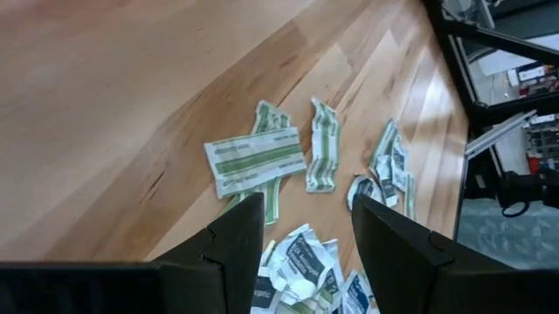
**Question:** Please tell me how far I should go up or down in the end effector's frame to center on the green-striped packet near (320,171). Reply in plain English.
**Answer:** The TCP, moving up or down in the tool frame to center on the green-striped packet near (320,171), needs to go 3.5 centimeters down.

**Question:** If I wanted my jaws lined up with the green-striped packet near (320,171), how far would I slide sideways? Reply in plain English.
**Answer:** The left-right offset of the green-striped packet near (320,171) with respect to the end effector is 2.3 centimeters to the right.

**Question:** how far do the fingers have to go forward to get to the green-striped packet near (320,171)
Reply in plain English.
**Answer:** Counting only the direction the gripper points, the green-striped packet near (320,171) is ahead of the jaw tips by 12.3 centimeters.

